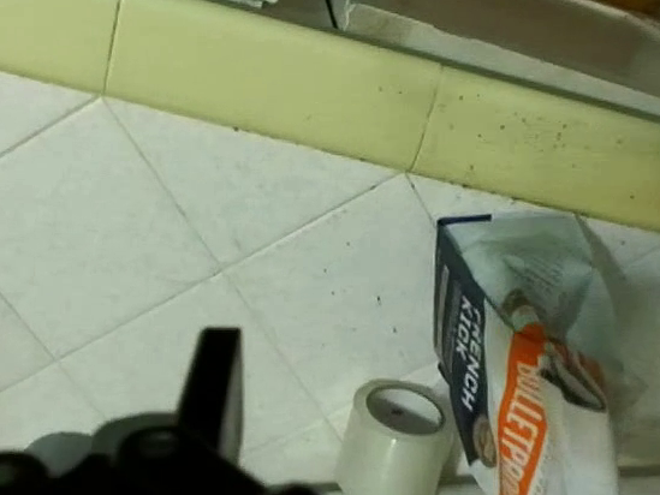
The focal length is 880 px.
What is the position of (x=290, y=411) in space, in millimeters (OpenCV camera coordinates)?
(-23, 96, 511)

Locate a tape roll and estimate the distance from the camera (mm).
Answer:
[392,448], 472 mm

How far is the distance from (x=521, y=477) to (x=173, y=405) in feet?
0.695

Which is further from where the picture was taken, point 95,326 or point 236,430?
point 95,326

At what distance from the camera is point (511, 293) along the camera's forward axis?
0.402 m

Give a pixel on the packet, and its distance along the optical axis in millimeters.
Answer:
[531, 400], 370 millimeters

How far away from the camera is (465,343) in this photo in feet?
1.424

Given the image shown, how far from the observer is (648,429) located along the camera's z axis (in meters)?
0.523

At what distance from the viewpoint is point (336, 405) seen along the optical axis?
51.2 centimetres

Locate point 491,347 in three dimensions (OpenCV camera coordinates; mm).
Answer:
(73, 46, 403)

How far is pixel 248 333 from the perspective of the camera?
0.487 m

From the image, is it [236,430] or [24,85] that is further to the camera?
[24,85]

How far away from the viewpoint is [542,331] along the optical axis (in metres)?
0.382

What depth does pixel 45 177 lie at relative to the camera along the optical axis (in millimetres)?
447

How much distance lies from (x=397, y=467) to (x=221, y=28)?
24.7 centimetres

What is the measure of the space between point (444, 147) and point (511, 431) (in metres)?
0.145

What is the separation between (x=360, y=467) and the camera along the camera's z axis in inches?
19.40

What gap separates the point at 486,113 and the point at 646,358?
17.7cm

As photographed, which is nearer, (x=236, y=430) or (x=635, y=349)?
(x=236, y=430)
